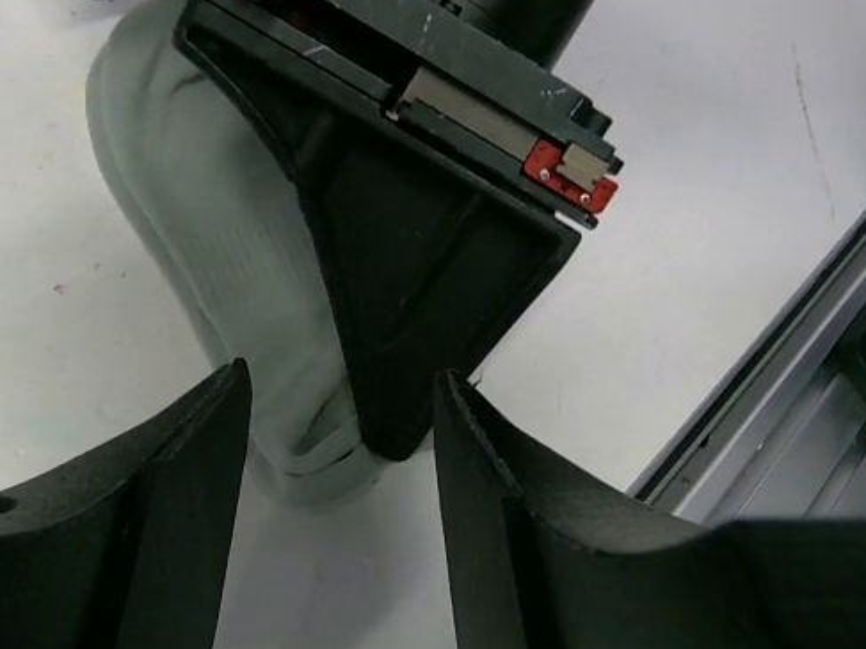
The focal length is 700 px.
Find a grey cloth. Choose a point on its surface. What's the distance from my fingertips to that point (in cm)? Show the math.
Where the fingertips would meet: pixel (339, 382), depth ~ 14.9 cm
Grey cloth: pixel (194, 178), depth ~ 21.6 cm
Forward = object depth - fingertip depth = 21.6 - 14.9 = 6.7 cm
Right of the fingertips ~ -4.8 cm
Down from the fingertips ~ -5.5 cm
Total distance = sqrt(forward**2 + right**2 + down**2) = sqrt(6.7**2 + (-4.8)**2 + (-5.5)**2) = 9.9 cm
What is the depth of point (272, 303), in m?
0.21
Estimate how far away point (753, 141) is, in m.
0.32
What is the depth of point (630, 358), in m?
0.26
